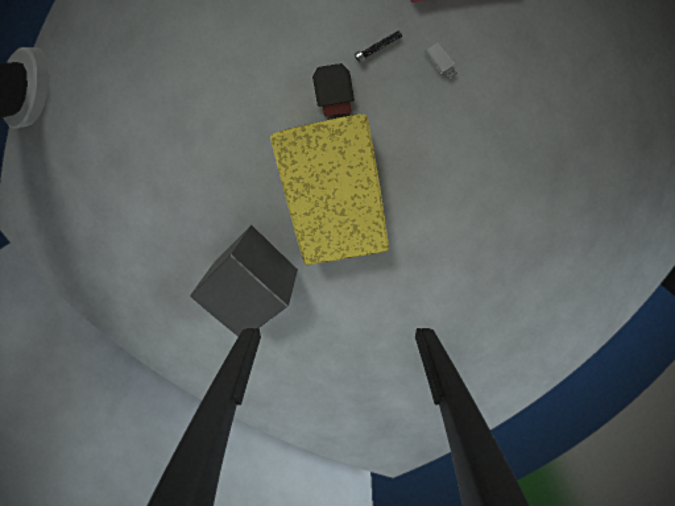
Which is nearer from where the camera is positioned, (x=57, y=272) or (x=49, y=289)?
(x=57, y=272)

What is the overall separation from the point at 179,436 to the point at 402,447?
0.343m

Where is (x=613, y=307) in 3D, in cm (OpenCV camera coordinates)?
(37.4, 7.4, 28.5)

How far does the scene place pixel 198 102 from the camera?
7.73 inches

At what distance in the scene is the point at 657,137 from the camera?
184mm

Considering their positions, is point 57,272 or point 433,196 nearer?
point 433,196

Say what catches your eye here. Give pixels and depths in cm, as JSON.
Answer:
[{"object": "plug", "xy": [334, 88], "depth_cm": 18.5}, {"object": "cube", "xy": [247, 283], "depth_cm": 20.3}, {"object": "bolt", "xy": [377, 46], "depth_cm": 17.4}, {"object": "sponge", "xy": [332, 189], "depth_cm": 18.9}]

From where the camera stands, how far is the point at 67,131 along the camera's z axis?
0.197 metres

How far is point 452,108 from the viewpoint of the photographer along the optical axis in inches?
7.79

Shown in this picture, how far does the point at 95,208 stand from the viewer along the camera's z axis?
234 millimetres

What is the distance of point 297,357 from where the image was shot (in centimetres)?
31.0

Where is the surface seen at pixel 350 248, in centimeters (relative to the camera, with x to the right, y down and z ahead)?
(0.9, -0.3, 20.7)

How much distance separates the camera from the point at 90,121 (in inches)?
7.70

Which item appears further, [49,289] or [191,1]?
[49,289]

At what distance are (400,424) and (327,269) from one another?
271 mm

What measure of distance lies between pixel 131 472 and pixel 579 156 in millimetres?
618

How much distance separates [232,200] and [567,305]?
371 mm

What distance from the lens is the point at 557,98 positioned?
0.185m
